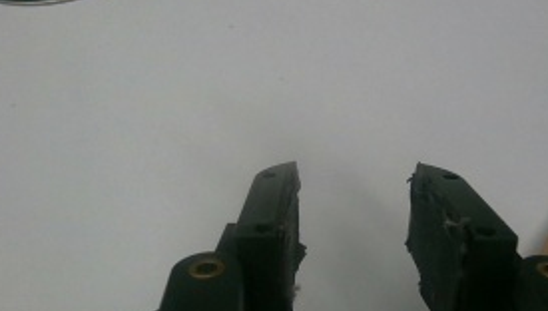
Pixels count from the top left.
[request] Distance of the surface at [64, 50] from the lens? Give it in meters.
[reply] around 0.257 m
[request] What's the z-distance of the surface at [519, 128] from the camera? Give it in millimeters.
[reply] around 198 mm
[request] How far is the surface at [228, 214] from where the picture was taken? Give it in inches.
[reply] around 7.5 in
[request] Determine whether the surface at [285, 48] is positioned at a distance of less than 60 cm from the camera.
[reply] yep
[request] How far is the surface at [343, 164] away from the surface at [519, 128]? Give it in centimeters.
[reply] around 8.7 cm
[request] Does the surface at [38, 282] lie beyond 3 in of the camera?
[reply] yep
